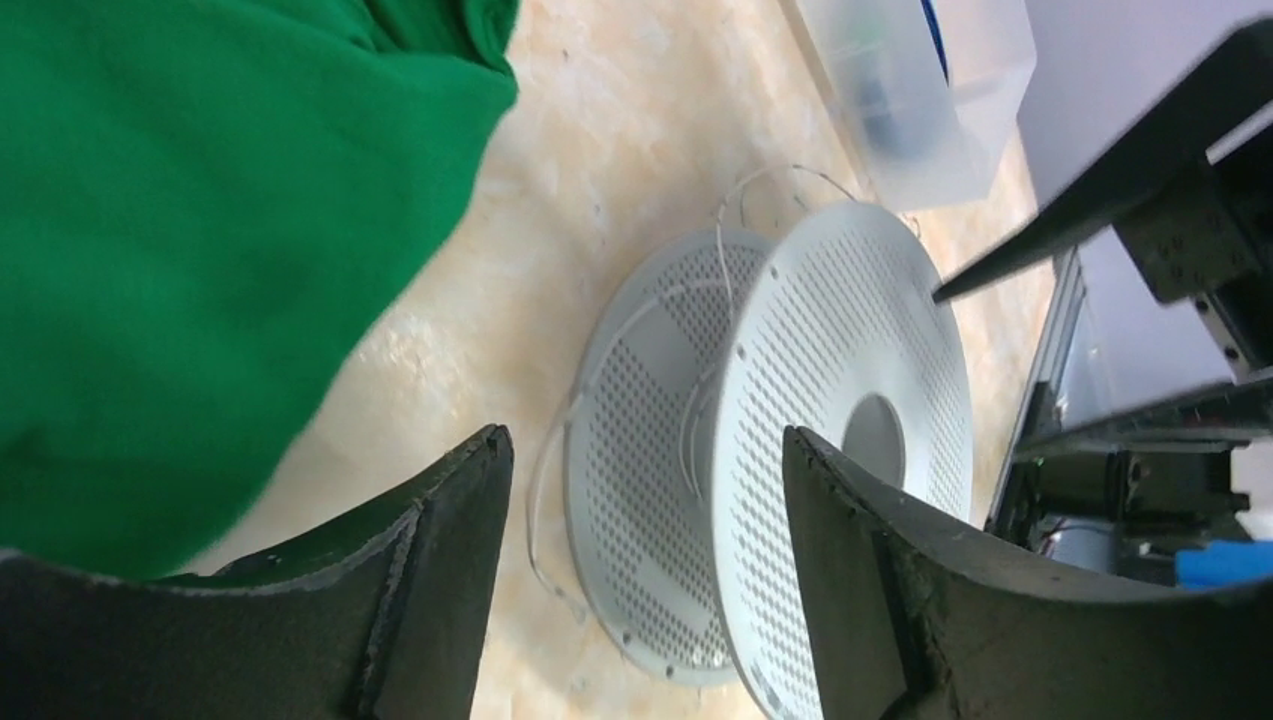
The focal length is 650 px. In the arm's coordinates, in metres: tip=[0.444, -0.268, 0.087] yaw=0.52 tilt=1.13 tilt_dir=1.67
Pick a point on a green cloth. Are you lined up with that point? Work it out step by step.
Green cloth: at (245, 138)
Spot straight below the gripper: (493, 439)
Error right in the picture ≈ -0.081 m
Error up in the picture ≈ 0.057 m
Picture right, in the arm's axes = (cos(yaw), sin(yaw)) = (cos(0.52), sin(0.52)) = (0.868, 0.497)
Picture up, in the arm's axes = (-sin(yaw), cos(yaw)) = (-0.497, 0.868)
Move = error right × picture right + error up × picture up = -0.081 × (0.868, 0.497) + 0.057 × (-0.497, 0.868) = (-0.099, 0.009) m
New position = tip + move = (0.444, -0.268) + (-0.099, 0.009) = (0.345, -0.259) m
Length of the move = √((-0.099)² + 0.009²) = 0.099 m
Lined up (within 0.02 m)? 0.099 ≥ 0.02, so no
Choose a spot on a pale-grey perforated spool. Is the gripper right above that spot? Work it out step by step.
Pale-grey perforated spool: at (638, 531)
Spot straight below the gripper: (493, 439)
Error right in the picture ≈ 0.065 m
Error up in the picture ≈ -0.036 m
Picture right, in the arm's axes = (cos(yaw), sin(yaw)) = (cos(0.52), sin(0.52)) = (0.868, 0.497)
Picture up, in the arm's axes = (-sin(yaw), cos(yaw)) = (-0.497, 0.868)
Move = error right × picture right + error up × picture up = 0.065 × (0.868, 0.497) + (-0.036) × (-0.497, 0.868) = (0.074, 0.001) m
New position = tip + move = (0.444, -0.268) + (0.074, 0.001) = (0.518, -0.267) m
Length of the move = √(0.074² + 0.001²) = 0.074 m
Lined up (within 0.02 m)? 0.074 ≥ 0.02, so no
